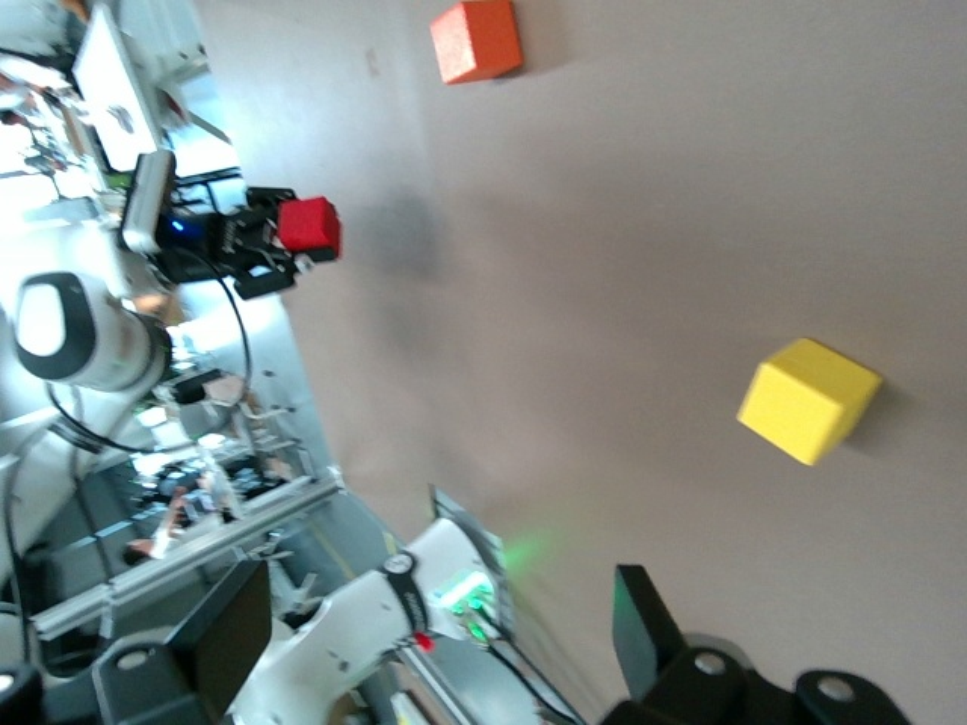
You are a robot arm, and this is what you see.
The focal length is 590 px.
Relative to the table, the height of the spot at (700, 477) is 0 centimetres.
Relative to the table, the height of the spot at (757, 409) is 5 centimetres.
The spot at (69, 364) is 38 centimetres above the table.
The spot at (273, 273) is 19 centimetres above the table.
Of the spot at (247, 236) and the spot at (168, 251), the spot at (168, 251) is higher.
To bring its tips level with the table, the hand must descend 29 centimetres.
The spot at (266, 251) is 19 centimetres above the table.
